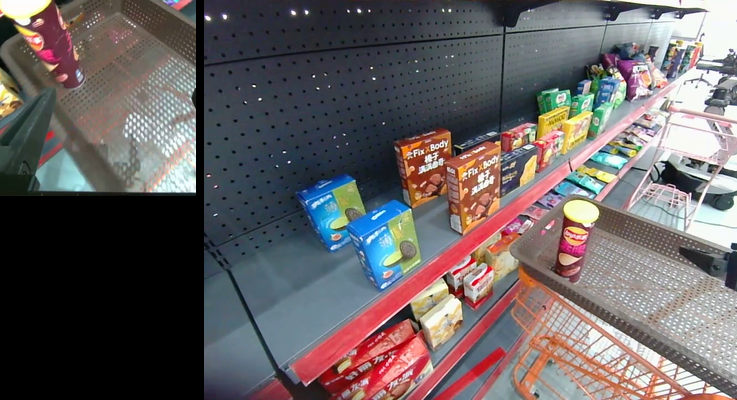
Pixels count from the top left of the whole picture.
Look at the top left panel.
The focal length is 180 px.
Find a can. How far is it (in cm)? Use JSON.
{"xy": [51, 49], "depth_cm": 29.5}
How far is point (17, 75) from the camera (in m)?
0.363
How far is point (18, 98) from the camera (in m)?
0.639
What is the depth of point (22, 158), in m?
0.076
